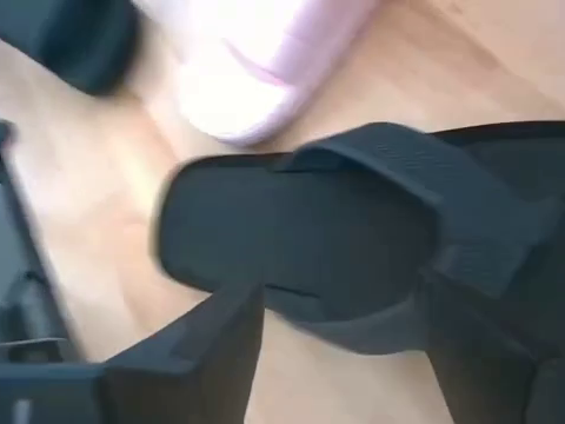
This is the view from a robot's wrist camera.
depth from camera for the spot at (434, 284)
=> 9.0 centimetres
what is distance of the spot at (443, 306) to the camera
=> 8.5 centimetres
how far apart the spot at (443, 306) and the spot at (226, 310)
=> 4.9 centimetres
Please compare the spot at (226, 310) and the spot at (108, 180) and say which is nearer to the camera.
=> The spot at (226, 310)
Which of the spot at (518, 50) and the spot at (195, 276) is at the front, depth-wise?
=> The spot at (518, 50)
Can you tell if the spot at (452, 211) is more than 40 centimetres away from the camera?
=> No
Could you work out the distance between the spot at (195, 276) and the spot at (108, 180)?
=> 13.0 centimetres
